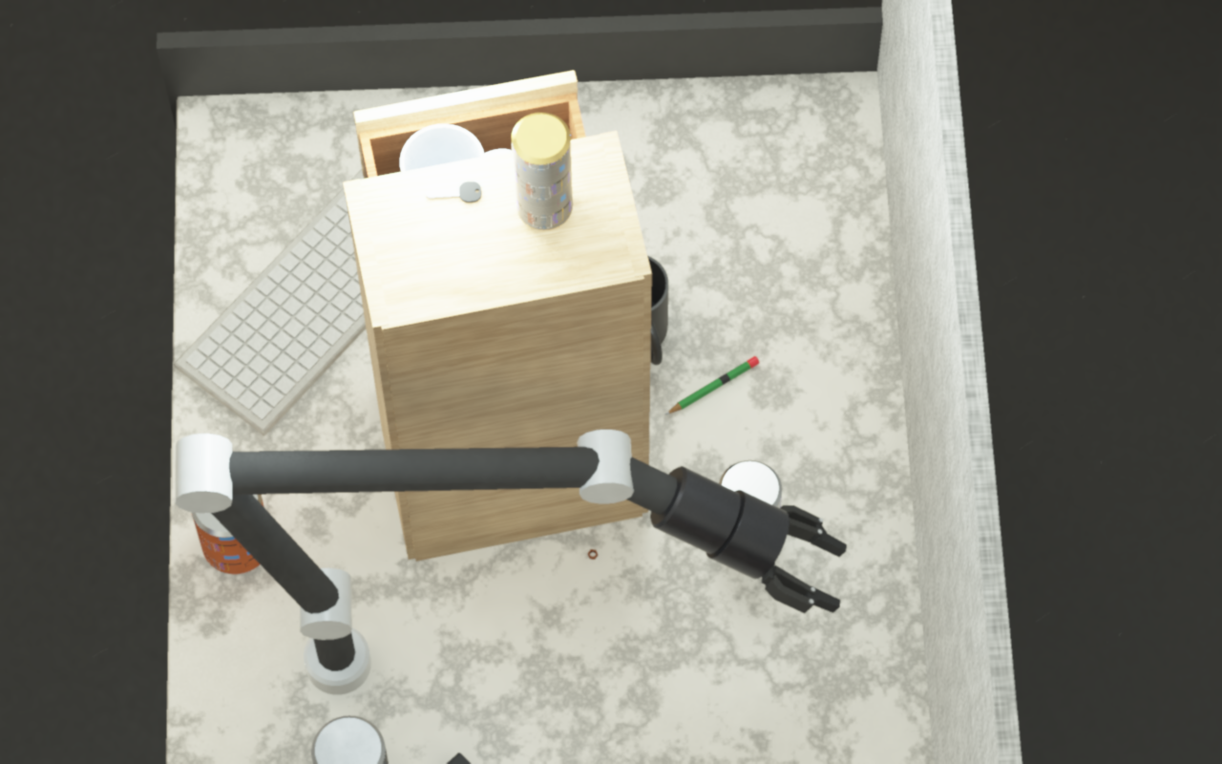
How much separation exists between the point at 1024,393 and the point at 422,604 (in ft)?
3.81

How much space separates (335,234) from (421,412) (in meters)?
0.53

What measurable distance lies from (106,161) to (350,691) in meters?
1.30

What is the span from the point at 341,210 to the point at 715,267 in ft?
1.37

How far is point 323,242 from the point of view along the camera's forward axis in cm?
384.3

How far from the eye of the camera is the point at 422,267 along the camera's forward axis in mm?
3223

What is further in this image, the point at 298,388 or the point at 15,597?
the point at 15,597

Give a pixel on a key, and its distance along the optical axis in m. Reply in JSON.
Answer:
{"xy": [463, 192], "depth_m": 3.253}

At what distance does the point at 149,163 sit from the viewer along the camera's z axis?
4.70 metres

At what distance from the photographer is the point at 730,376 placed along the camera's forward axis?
12.399 feet

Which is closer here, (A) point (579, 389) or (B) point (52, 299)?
(A) point (579, 389)

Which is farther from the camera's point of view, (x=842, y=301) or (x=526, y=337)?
(x=842, y=301)

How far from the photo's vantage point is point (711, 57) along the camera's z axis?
12.827ft

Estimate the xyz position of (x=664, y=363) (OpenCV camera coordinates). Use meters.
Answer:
(0.058, -0.020, 3.797)

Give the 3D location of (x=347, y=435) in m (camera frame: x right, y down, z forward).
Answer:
(-0.282, 0.057, 3.762)

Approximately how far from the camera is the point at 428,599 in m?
3.68

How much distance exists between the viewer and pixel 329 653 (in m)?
3.56

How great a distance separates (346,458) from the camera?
325.0 cm
